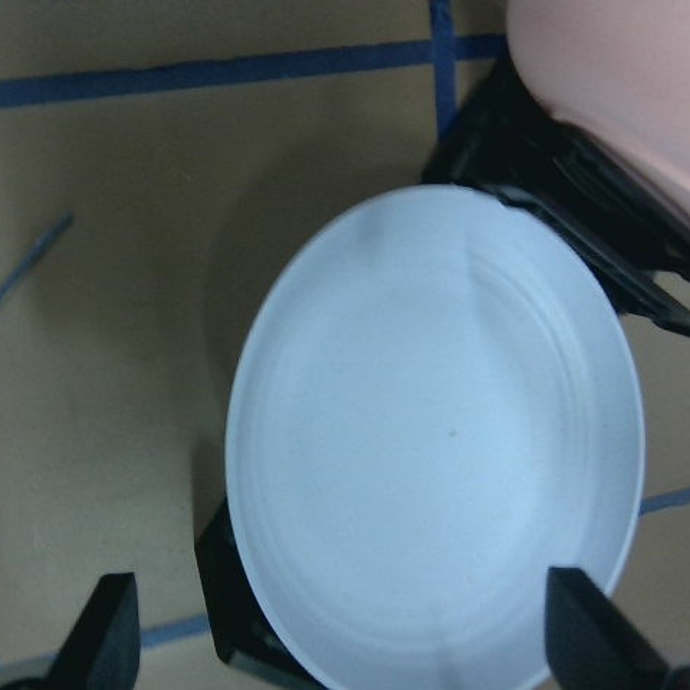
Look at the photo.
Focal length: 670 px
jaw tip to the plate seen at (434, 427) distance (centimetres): 12
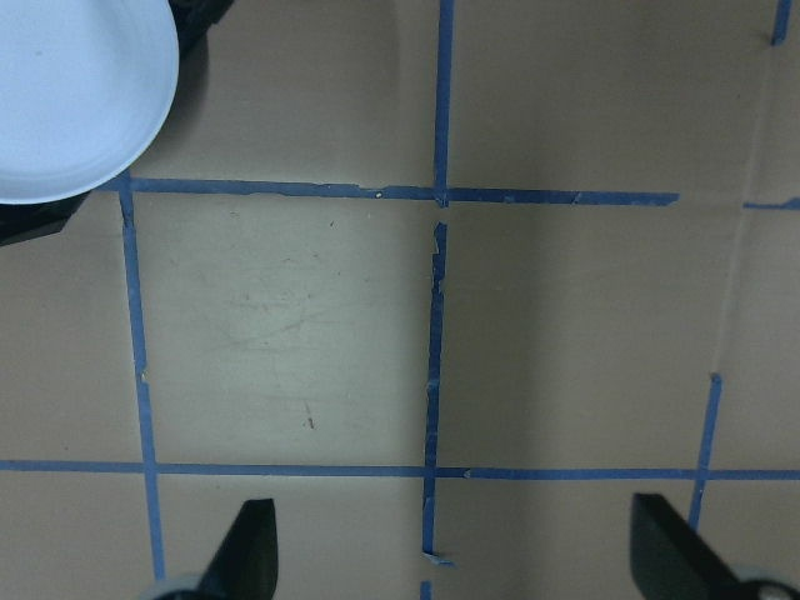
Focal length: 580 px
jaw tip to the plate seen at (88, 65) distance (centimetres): 40
